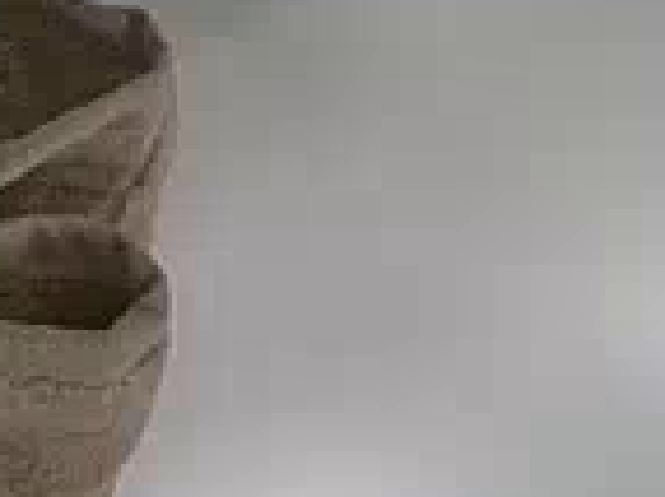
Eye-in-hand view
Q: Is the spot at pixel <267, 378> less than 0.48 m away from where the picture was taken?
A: Yes
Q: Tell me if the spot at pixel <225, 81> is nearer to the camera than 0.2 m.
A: No
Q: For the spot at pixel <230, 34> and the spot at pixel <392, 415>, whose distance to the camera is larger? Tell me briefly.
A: The spot at pixel <392, 415>.
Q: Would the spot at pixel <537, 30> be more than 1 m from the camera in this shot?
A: No
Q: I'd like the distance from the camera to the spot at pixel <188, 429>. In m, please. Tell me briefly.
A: It's about 0.343 m away.
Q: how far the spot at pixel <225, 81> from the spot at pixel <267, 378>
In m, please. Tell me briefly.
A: They're about 0.107 m apart.
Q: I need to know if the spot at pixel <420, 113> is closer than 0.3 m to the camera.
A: No
